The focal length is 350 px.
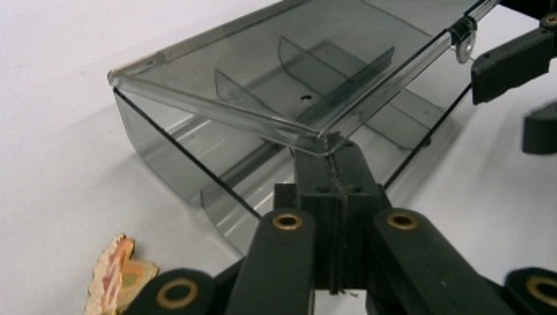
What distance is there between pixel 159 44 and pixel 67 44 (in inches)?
2.44

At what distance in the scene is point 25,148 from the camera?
0.622 ft

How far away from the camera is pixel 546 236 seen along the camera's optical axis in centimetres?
19.5

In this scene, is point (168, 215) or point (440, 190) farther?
point (440, 190)

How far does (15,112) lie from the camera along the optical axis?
0.204m

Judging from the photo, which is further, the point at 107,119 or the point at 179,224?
the point at 107,119

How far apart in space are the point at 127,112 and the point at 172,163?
32 mm

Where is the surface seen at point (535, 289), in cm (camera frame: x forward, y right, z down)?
(5.5, 4.1, 2.1)

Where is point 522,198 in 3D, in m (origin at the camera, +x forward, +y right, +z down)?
(0.210, 0.148, 0.025)

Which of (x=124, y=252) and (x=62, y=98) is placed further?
(x=62, y=98)

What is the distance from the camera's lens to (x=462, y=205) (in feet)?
0.660

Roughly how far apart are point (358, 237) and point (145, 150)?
13.7 centimetres

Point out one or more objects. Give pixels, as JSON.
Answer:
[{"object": "raised lid", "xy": [309, 54]}]

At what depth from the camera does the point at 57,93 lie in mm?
218

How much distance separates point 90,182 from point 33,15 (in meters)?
0.169

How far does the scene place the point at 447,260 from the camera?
2.27 inches

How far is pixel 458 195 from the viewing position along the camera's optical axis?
0.674 ft

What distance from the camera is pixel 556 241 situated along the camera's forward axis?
0.193 metres
